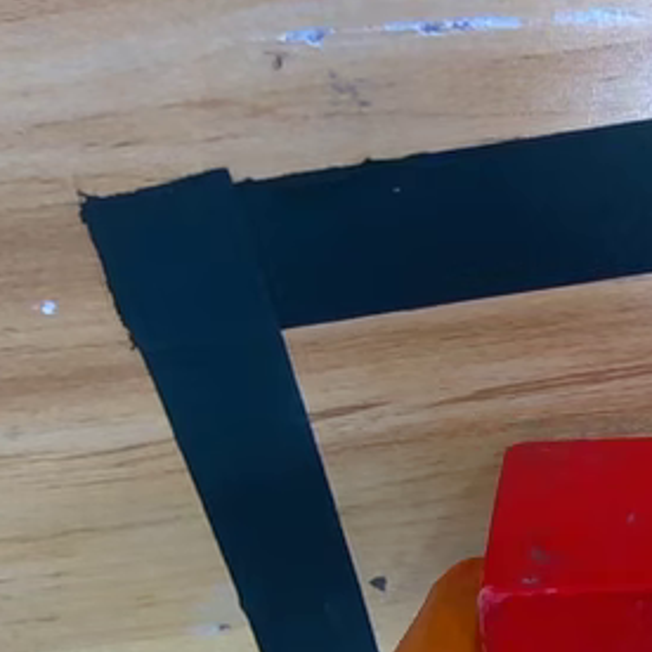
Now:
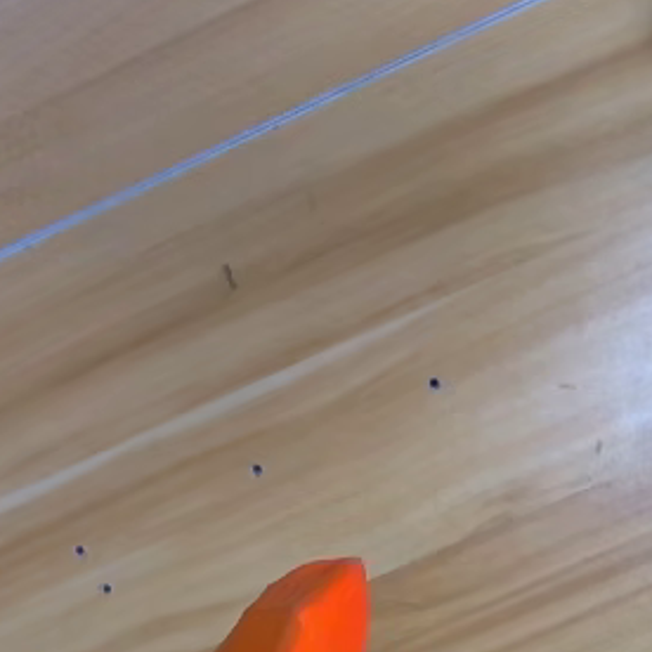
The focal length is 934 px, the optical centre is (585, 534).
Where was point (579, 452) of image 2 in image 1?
out of view
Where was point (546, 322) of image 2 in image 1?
out of view
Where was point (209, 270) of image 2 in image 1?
out of view
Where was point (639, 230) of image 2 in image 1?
out of view
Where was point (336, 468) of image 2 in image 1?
out of view
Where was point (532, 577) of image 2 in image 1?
out of view
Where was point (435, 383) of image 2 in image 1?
out of view
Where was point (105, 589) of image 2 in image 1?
out of view
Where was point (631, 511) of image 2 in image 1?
out of view
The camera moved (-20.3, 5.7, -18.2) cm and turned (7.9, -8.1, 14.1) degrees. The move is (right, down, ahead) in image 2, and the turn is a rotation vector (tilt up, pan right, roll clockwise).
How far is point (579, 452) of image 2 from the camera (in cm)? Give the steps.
Match in image 1: out of view, so can't triangulate
Estimated depth: about 31.7 cm
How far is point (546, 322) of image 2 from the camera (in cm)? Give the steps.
Match in image 1: out of view, so can't triangulate
Estimated depth: about 30.0 cm
